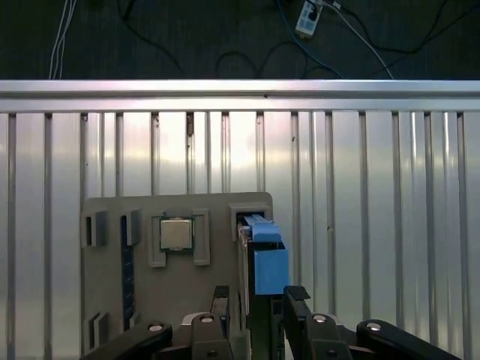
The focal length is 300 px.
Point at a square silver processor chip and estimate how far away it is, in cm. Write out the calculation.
Pixel: (176, 235)
Edges: (176, 217), (176, 250)
Size in pixels = 250 - 217 = 33 px
Real size ≈ 3.4 cm
Depth = focal length · real size / size in pixels = 300 · 3.4 / 33 = 30.9 cm
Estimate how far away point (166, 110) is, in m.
0.34
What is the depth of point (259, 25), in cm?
119.2
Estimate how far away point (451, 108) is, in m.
0.35
